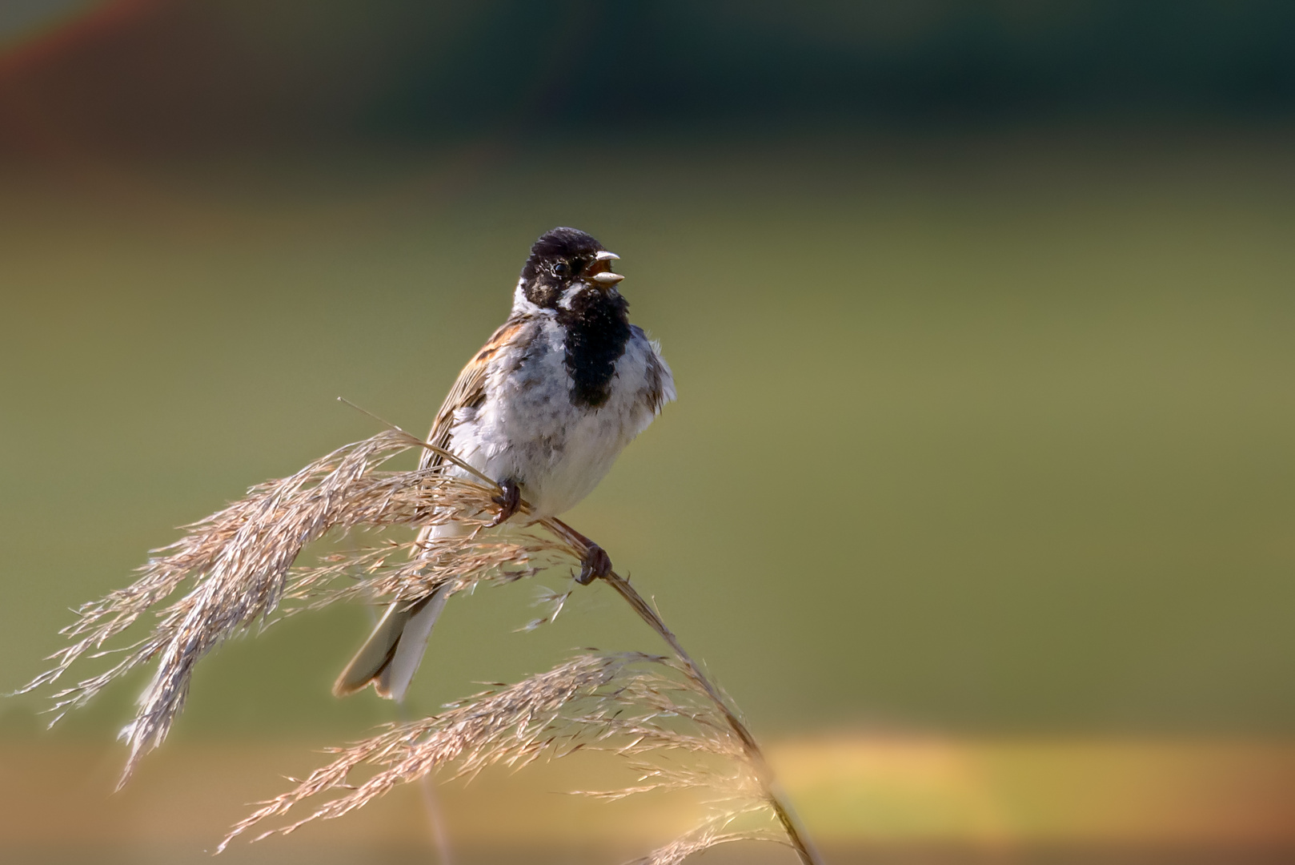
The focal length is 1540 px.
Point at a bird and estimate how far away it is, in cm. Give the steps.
Position in the image: (535, 422)
Edges: (383, 694), (616, 259)
Apparent size = √((616 − 383)² + (694 − 259)²) = 493 px
Physical size ≈ 13.5 cm
Distance from the camera = focal length × physical size / apparent size = 1540 × 13.5 / 493 = 42.2 cm
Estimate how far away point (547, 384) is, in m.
0.41
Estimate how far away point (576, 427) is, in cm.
41.6
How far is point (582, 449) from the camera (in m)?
0.42
